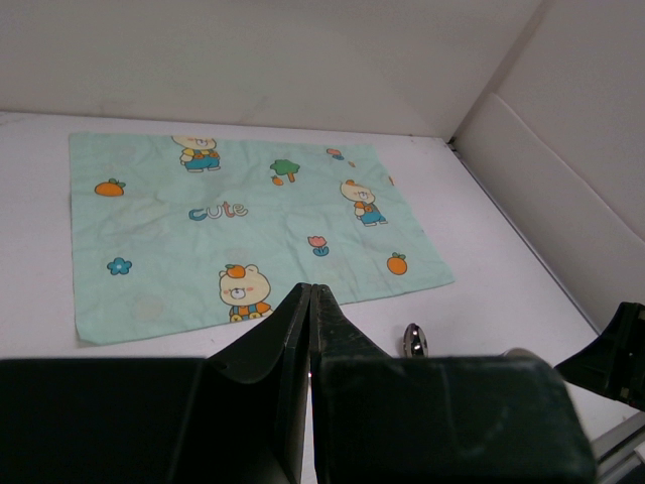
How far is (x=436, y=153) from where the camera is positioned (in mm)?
946

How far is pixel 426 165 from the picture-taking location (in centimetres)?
88.9

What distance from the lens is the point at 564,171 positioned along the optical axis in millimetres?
808

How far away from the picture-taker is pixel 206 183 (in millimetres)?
618

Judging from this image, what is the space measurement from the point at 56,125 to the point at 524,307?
822 mm

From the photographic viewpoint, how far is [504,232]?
834 millimetres

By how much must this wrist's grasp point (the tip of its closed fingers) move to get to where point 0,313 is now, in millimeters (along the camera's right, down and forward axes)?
(-329, 51, 252)

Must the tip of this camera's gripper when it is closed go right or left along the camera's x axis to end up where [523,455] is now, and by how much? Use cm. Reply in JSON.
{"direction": "right", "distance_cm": 2.1}

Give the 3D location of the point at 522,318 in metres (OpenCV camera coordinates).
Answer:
(0.343, 0.122, 0.681)

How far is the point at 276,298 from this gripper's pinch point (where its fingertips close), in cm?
38.9

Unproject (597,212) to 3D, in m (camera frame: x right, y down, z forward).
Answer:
(0.530, -0.069, 0.761)

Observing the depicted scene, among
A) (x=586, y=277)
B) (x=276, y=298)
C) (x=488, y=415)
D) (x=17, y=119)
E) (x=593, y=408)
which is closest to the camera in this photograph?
(x=488, y=415)

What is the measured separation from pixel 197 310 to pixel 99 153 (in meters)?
0.297

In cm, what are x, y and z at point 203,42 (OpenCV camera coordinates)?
(-18.8, -31.4, 60.0)

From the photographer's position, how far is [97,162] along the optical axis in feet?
1.865

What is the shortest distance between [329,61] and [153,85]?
11.96 inches

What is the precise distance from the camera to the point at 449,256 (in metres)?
0.716

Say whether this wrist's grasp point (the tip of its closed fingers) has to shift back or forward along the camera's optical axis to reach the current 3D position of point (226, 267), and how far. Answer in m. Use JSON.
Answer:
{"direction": "forward", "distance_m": 0.383}

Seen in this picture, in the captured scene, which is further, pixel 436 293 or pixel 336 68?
pixel 336 68

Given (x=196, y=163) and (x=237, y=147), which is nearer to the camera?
(x=196, y=163)

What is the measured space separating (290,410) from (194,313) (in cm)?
41.4

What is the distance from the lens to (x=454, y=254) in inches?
28.50

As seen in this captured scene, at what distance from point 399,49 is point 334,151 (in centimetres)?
22.7

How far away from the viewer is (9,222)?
1.528 ft

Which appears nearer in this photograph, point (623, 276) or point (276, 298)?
point (276, 298)

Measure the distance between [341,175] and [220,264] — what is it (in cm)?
31.9

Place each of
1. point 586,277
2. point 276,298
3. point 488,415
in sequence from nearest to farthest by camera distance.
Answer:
point 488,415 → point 276,298 → point 586,277
